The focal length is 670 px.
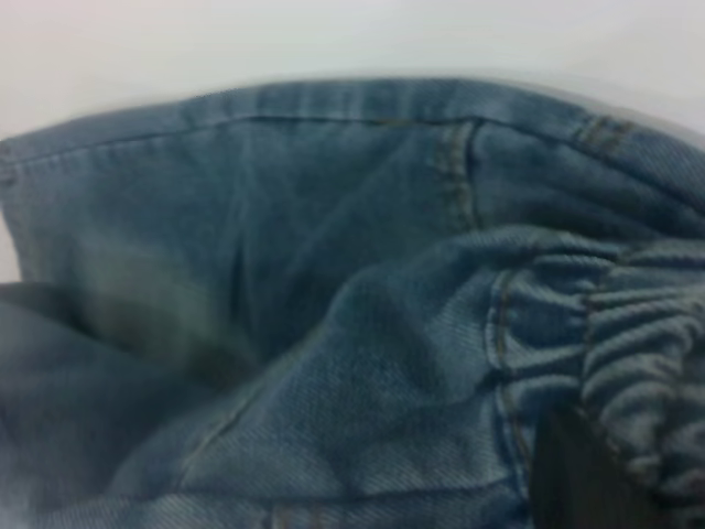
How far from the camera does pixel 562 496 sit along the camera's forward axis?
9.0 cm

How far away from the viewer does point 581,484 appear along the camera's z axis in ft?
0.301

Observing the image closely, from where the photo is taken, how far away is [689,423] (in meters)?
0.105

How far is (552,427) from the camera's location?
110 millimetres

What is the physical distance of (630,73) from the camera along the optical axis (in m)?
0.182

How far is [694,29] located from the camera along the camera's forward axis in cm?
17.0

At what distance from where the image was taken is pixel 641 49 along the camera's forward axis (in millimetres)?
179

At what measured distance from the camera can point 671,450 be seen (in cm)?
10.7

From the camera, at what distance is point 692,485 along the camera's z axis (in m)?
0.102
